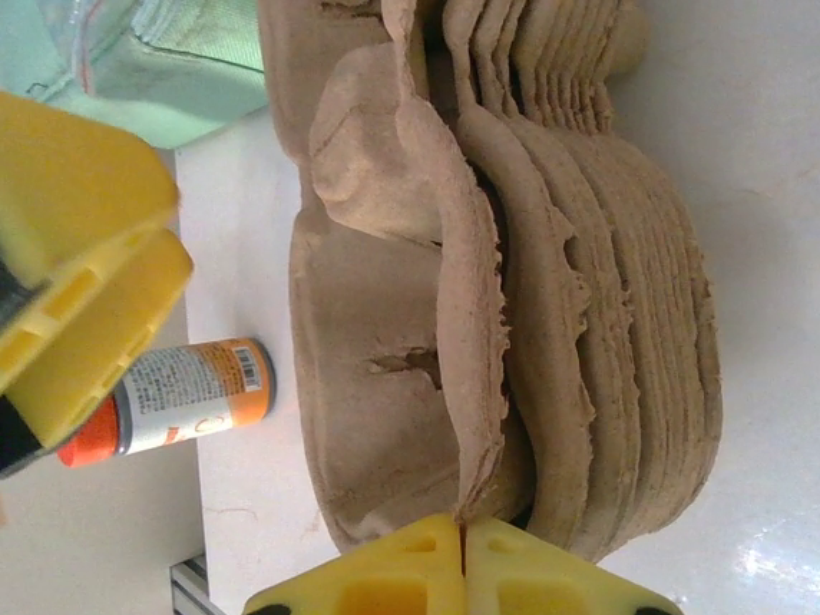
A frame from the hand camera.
After rotating the photo 90 degrees clockwise, is the small orange bottle at (172, 394) lower or higher than the top carrier at (409, 287)?
Higher
If someone wrongly assumed the small orange bottle at (172, 394) and the top carrier at (409, 287) were equally far from the camera, would they overestimate or underestimate how big the top carrier at (409, 287) is compared with the small orange bottle at (172, 394)?
Overestimate
If a point cloud filter discards everything nearer than a cutoff distance, which of the top carrier at (409, 287) or the small orange bottle at (172, 394) could survive while the other is cut?
The small orange bottle
To make the small orange bottle at (172, 394) bump the top carrier at (409, 287) by a sideways shove, should the shove go rightward or leftward, as the camera sees it?
Rightward
